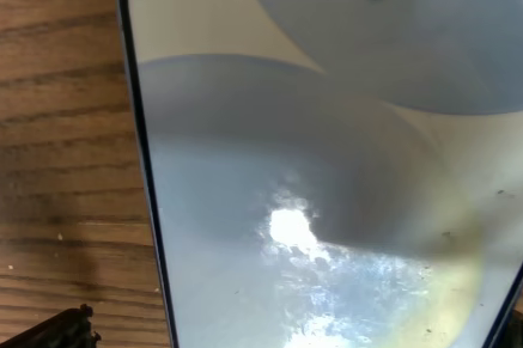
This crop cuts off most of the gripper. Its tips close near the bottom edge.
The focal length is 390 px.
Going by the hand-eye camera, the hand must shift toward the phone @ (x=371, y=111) up.
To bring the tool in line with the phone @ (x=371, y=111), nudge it right.
